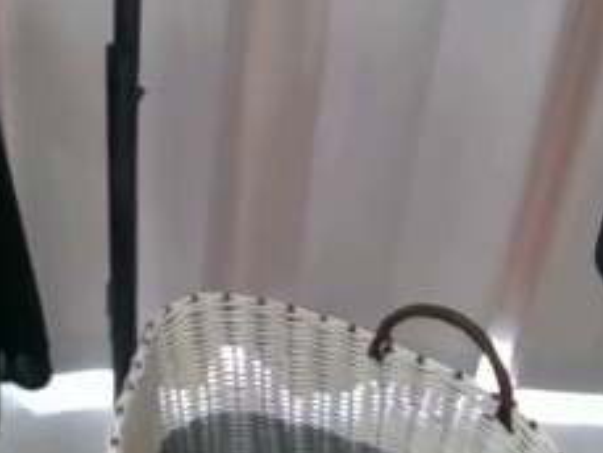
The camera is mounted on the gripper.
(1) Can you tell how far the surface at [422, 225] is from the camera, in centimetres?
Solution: 120.5 centimetres.
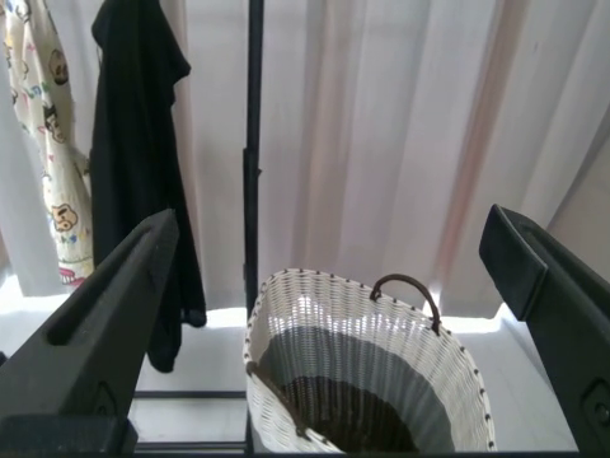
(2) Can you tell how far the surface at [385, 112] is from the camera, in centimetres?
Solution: 100.9 centimetres.
